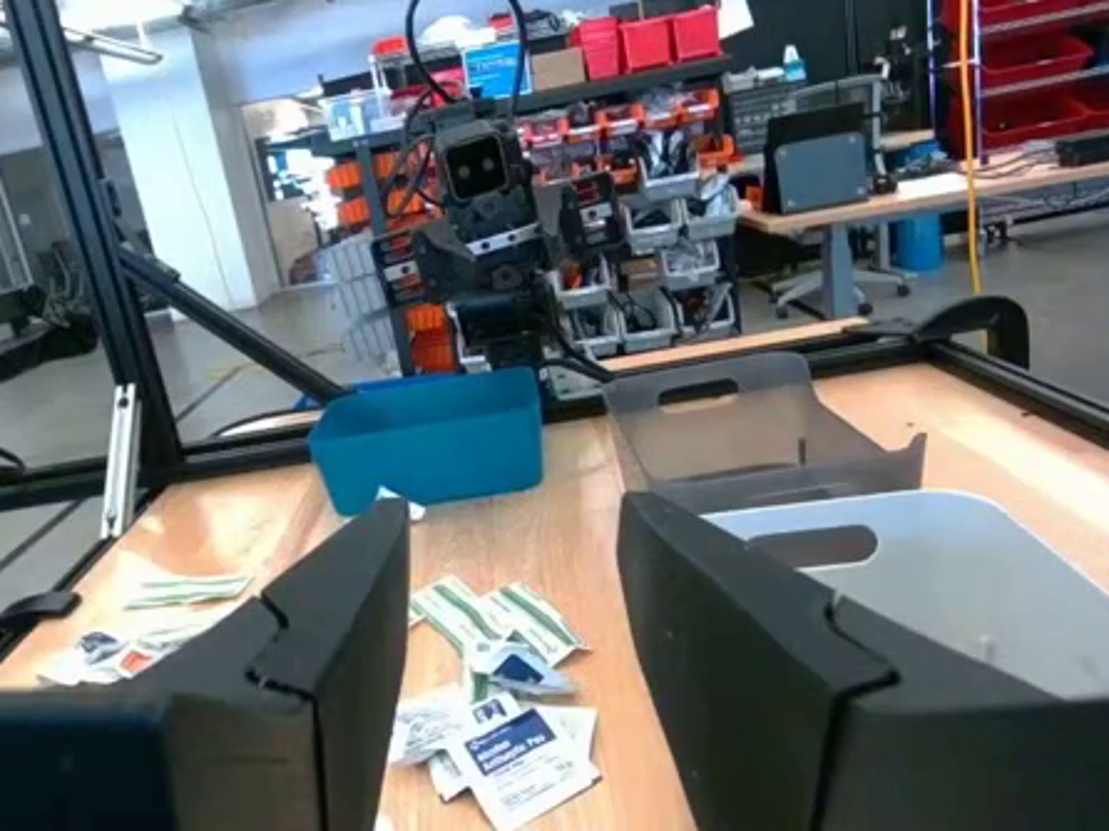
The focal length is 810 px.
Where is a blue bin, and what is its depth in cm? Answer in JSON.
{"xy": [438, 441], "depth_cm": 61.3}
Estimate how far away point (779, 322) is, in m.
3.565
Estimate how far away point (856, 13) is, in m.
3.727
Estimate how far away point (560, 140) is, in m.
2.125
